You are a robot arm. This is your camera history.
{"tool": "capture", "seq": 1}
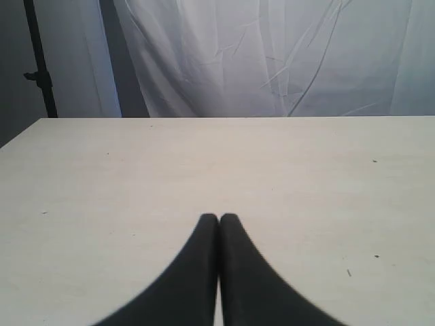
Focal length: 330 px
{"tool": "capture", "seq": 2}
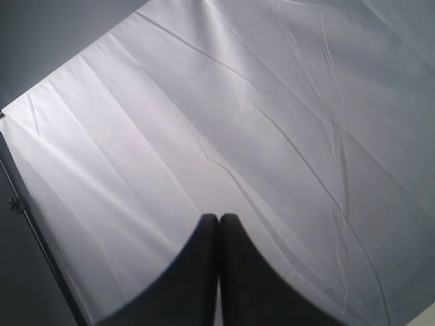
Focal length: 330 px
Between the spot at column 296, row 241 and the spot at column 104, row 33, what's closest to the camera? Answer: the spot at column 296, row 241
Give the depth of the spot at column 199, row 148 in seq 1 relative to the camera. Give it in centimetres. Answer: about 56.7 centimeters
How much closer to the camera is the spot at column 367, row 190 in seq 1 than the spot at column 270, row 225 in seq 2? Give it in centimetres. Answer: 35.1 centimeters
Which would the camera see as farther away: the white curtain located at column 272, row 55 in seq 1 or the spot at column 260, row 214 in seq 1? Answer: the white curtain located at column 272, row 55 in seq 1
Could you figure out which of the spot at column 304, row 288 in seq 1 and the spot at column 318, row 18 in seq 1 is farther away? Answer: the spot at column 318, row 18 in seq 1
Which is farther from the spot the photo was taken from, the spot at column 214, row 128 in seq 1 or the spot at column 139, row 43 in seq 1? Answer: the spot at column 139, row 43 in seq 1
